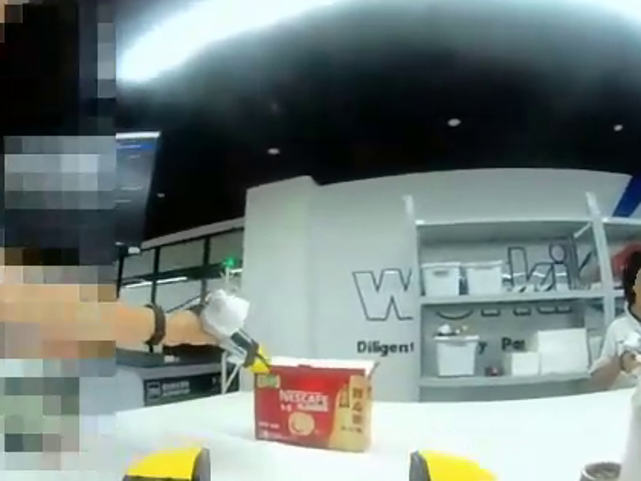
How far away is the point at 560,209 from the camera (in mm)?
2469

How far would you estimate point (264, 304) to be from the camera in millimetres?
2942

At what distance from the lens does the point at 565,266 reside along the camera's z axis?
2.292 metres

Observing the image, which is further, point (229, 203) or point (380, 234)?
point (229, 203)

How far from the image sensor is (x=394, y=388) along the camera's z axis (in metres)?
2.541

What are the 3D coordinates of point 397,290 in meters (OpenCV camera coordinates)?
(0.688, 0.436, 2.805)

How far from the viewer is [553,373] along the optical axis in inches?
64.18

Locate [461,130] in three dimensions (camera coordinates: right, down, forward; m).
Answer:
(1.179, -0.977, 2.461)

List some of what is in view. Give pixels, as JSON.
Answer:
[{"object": "small dark round lid", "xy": [602, 480]}]

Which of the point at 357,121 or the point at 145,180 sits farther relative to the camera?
the point at 357,121

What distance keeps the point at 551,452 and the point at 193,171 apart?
345.8 cm

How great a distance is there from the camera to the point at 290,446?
0.550 metres

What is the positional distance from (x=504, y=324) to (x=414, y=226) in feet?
3.877

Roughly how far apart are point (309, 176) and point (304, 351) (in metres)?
1.736

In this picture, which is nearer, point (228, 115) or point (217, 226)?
point (228, 115)

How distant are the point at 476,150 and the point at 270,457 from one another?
2.925 metres

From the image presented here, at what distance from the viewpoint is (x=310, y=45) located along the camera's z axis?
71.91 inches

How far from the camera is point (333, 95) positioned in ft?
7.443
